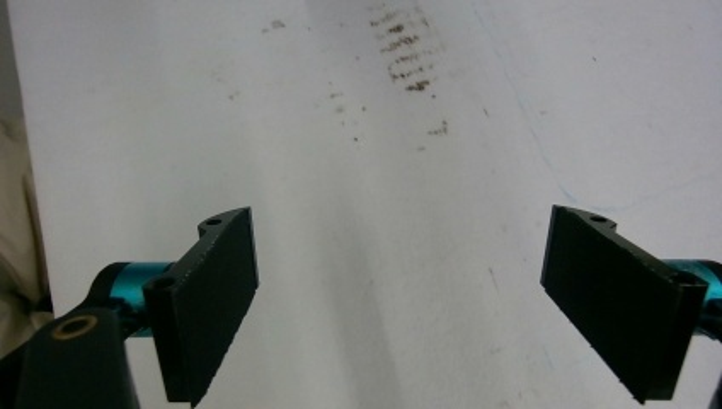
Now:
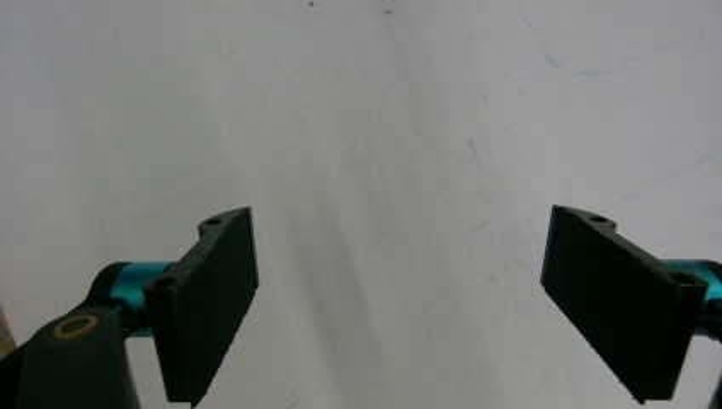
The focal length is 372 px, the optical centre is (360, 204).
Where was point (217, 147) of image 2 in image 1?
[262, 259]
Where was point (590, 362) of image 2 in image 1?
out of view
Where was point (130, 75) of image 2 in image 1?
[198, 192]
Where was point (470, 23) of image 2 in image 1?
[493, 159]
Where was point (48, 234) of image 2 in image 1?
hidden
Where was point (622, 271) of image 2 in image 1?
on the gripper
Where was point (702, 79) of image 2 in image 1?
[716, 221]
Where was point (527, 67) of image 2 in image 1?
[544, 201]
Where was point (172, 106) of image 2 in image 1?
hidden
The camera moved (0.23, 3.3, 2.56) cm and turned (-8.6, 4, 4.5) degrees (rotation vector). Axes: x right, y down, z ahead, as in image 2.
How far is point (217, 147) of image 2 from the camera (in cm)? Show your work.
In image 1: (262, 259)
Lens distortion: small
Corrected for the turn = (262, 259) rotated by (8.6, -4, -4.5) degrees = (238, 212)
Shift in y = 212 - 147 = 65 px
Pixels from centre = 212 - 204 = 8 px
Depth = (focal length * move down - pixels from centre * move ahead) / shift = (372 * 3.3 - 8 * 2.56) / 65 = (1227.6 - 20.48) / 65 = 1207.12 / 65 = 18.6 cm
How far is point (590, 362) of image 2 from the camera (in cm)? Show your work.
In image 1: out of view, so can't triangulate
Depth by eye ~ 19.9 cm
